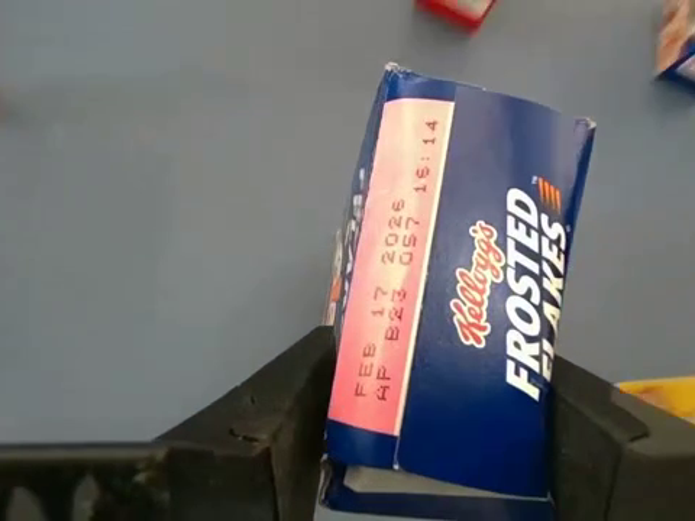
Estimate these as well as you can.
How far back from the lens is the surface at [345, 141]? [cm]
25.7cm
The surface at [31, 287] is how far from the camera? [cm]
20.7cm
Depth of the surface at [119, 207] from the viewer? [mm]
223mm
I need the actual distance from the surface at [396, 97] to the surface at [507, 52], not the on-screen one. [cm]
25.5cm
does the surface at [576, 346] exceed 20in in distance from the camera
no
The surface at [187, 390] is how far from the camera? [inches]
8.2in
